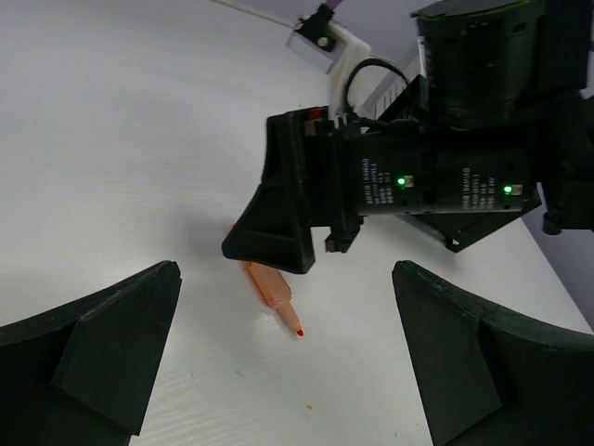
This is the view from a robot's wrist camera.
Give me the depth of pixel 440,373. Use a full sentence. The distance between the lens and pixel 440,373 is 10.3 cm.
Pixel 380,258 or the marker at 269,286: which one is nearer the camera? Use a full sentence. Comparing pixel 380,258 with the marker at 269,286, the nearer to the camera is the marker at 269,286.
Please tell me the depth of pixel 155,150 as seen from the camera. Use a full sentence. The distance from the camera to pixel 155,150 is 34.6 cm.
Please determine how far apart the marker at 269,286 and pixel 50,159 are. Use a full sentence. Going straight from the marker at 269,286 to pixel 50,159 covers 20.6 cm.
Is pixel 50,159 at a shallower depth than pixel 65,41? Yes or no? yes
